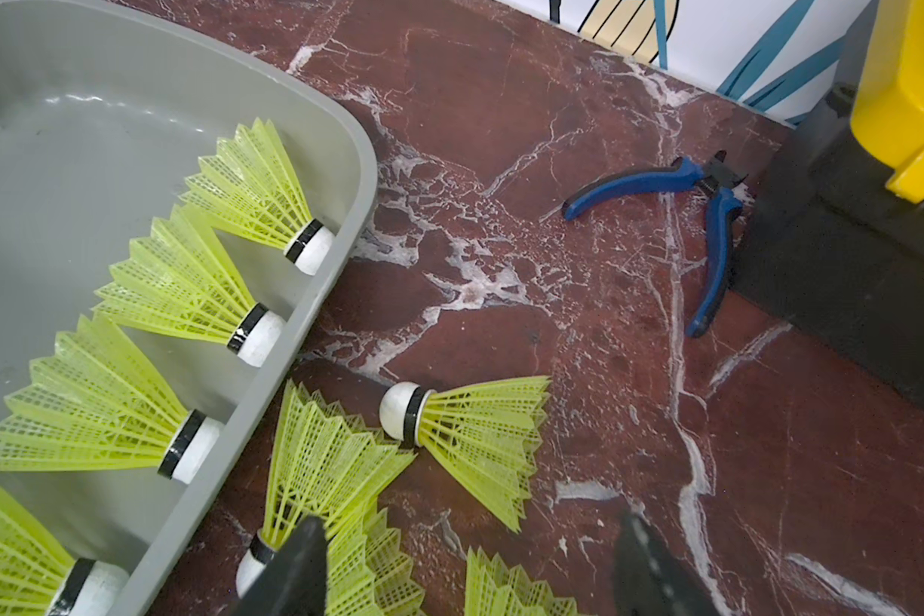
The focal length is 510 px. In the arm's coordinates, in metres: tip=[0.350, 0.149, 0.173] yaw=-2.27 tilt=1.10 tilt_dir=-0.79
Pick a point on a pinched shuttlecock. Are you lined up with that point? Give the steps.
Pinched shuttlecock: at (96, 415)
Spot straight below the gripper: (407, 600)
Offset right in the picture ≈ -0.130 m
Offset up in the picture ≈ 0.052 m
Picture right, in the arm's axes = (cos(yaw), sin(yaw)) = (cos(-2.27), sin(-2.27)) = (-0.644, -0.765)
Picture up, in the arm's axes = (-sin(yaw), cos(yaw)) = (0.765, -0.644)
Move = offset right × picture right + offset up × picture up = -0.130 × (-0.644, -0.765) + 0.052 × (0.765, -0.644) = (0.123, 0.066) m
New position = tip + move = (0.350, 0.149) + (0.123, 0.066) = (0.473, 0.215) m
Distance to move = √(0.123² + 0.066²) = 0.140 m
Lined up (within 0.02 m)? 0.140 ≥ 0.02, so no
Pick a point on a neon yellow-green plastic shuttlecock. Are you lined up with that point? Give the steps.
Neon yellow-green plastic shuttlecock: at (176, 289)
Spot straight below the gripper: (407, 600)
Offset right in the picture ≈ -0.116 m
Offset up in the picture ≈ 0.105 m
Picture right, in the arm's axes = (cos(yaw), sin(yaw)) = (cos(-2.27), sin(-2.27)) = (-0.644, -0.765)
Picture up, in the arm's axes = (-sin(yaw), cos(yaw)) = (0.765, -0.644)
Move = offset right × picture right + offset up × picture up = -0.116 × (-0.644, -0.765) + 0.105 × (0.765, -0.644) = (0.155, 0.021) m
New position = tip + move = (0.350, 0.149) + (0.155, 0.021) = (0.505, 0.170) m
Distance to move = √(0.155² + 0.021²) = 0.156 m
Lined up (within 0.02 m)? 0.156 ≥ 0.02, so no
